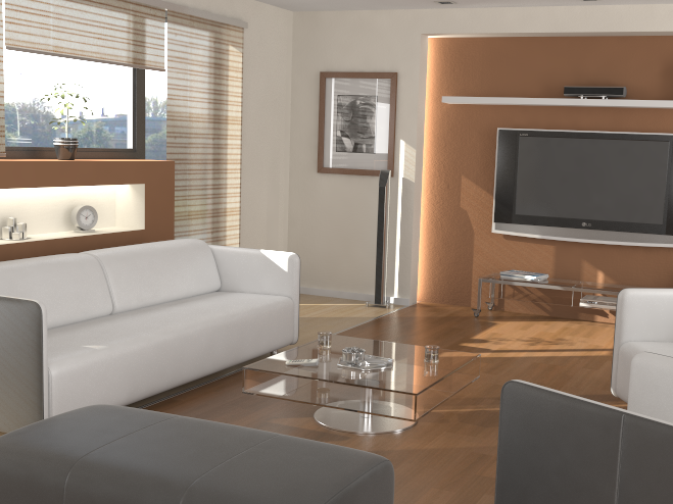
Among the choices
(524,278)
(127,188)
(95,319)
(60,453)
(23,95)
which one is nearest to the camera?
(60,453)

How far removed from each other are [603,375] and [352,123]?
339cm

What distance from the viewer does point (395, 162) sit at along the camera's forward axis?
778cm

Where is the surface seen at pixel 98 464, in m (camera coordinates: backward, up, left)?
(-2.93, -0.68, 0.75)

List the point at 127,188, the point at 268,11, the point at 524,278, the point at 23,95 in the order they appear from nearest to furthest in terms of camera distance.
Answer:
the point at 23,95 → the point at 127,188 → the point at 524,278 → the point at 268,11

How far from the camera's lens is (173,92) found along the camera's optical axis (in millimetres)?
6667

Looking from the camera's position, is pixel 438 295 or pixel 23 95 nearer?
pixel 23 95

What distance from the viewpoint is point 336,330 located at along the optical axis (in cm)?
673

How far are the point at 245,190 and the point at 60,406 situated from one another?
3.78m

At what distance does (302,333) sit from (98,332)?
2.14m

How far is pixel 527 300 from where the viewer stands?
7.20 meters

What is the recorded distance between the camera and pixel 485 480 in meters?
3.76

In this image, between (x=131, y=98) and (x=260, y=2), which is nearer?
(x=131, y=98)

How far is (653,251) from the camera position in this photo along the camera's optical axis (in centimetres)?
709

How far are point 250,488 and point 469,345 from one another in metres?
3.78

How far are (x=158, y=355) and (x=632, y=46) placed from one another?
4545 millimetres

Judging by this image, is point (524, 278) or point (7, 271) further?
point (524, 278)

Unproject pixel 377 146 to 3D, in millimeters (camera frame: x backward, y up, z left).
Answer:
(-7834, 912, -356)

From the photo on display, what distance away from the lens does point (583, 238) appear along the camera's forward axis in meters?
7.26

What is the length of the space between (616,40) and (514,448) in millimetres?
5121

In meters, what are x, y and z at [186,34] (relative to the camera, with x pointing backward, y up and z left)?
(-6.75, 1.59, 1.09)

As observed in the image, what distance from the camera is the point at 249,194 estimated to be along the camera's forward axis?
25.3 ft

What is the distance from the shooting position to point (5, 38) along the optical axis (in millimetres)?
5296
